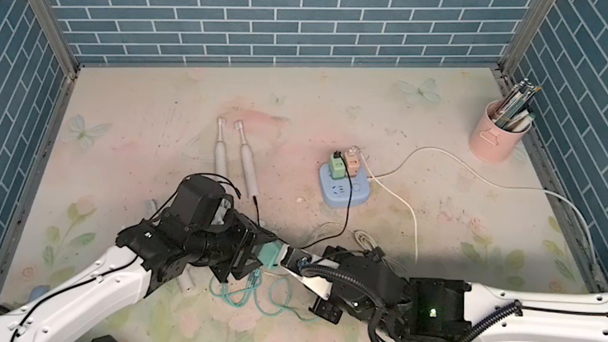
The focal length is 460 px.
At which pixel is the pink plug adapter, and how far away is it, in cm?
(353, 155), 96.1 cm
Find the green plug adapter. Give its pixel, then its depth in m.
(337, 170), 0.949 m
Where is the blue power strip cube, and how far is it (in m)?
(335, 191), 0.966 m
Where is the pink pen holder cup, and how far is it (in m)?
(500, 126), 1.002 m
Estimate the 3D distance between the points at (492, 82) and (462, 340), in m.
0.86
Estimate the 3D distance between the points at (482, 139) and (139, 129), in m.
0.79
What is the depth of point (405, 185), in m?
1.01
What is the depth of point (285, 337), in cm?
81.2
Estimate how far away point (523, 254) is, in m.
0.91
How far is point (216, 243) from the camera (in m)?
0.69
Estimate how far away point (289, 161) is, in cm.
105.1
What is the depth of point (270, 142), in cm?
108.3
